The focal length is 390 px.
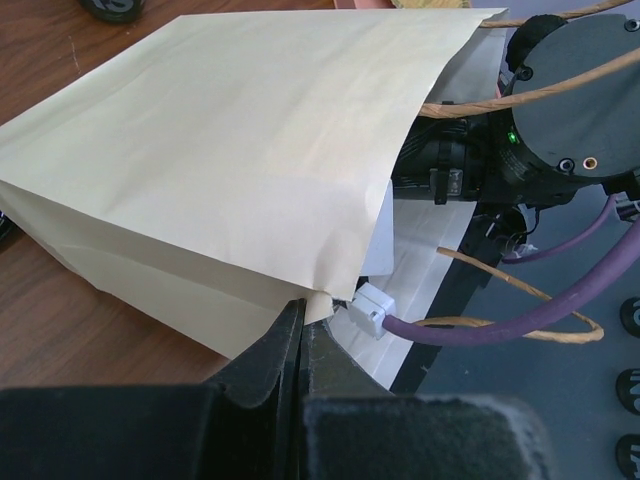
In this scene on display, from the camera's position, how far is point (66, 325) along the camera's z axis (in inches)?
12.34

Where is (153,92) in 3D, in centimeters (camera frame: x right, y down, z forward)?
(-10.5, -9.1, 23.5)

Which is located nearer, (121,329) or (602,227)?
(121,329)

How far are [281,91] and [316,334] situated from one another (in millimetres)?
133

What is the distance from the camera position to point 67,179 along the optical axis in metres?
0.200

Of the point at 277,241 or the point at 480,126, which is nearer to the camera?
the point at 277,241

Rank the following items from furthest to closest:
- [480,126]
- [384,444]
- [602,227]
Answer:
1. [602,227]
2. [480,126]
3. [384,444]

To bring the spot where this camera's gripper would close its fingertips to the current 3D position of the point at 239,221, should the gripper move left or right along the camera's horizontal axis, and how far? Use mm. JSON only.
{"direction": "left", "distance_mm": 24}

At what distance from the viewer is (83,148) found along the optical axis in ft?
0.704

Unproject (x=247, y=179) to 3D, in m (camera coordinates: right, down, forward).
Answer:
(-0.032, -0.026, 0.157)

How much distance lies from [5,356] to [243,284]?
26.5 cm

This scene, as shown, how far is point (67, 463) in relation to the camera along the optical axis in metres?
0.030

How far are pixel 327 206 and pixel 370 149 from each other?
1.16 inches

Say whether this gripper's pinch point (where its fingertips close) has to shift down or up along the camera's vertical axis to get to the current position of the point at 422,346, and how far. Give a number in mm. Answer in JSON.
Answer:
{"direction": "down", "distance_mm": 96}

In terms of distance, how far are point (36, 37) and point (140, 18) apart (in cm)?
9.7

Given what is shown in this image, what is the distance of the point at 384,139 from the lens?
0.489 ft

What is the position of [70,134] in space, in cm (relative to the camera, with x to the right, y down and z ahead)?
(-15.1, -6.4, 22.8)

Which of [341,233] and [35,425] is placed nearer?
[35,425]

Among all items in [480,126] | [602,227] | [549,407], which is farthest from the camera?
[602,227]

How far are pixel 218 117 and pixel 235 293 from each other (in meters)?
0.090

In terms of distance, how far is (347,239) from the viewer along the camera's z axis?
12.9 centimetres

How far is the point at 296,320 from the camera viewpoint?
11.7 centimetres

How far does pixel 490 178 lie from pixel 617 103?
79 mm

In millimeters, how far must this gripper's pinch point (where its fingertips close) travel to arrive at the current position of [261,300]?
18

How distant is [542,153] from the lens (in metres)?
0.138

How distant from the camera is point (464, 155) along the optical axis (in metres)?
0.208

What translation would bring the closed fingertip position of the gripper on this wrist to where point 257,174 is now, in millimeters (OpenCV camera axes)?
(-20, -52, 9)
